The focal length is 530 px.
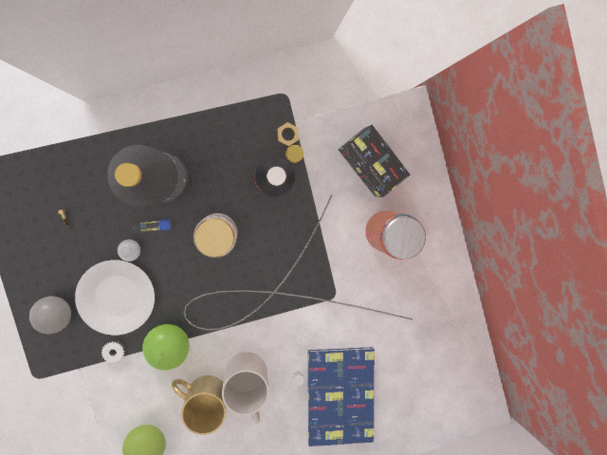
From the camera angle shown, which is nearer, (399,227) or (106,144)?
(399,227)

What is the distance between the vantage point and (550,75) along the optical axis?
25.63 inches

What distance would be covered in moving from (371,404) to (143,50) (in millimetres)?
989

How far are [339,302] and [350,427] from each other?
10.04 inches

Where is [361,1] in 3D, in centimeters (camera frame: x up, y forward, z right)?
(74.7, 175.6, 19.4)

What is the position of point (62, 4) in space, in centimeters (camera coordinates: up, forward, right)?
(38.7, 94.1, -41.7)

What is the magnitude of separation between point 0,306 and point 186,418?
105.4 centimetres

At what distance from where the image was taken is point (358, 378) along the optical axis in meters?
1.063

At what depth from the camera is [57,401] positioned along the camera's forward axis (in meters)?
1.764

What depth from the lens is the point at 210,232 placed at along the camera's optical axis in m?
0.918

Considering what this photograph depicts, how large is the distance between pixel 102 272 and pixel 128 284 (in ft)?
0.166

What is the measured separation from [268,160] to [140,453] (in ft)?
1.886

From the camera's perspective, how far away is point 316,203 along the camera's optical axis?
40.94 inches

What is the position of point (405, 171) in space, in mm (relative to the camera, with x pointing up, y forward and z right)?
(104, 978, 189)

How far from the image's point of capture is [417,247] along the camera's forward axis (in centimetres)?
91.8

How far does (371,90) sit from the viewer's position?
1.783m

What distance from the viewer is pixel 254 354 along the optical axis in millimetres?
1048

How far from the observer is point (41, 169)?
3.232 feet

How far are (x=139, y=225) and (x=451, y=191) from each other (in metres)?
0.608
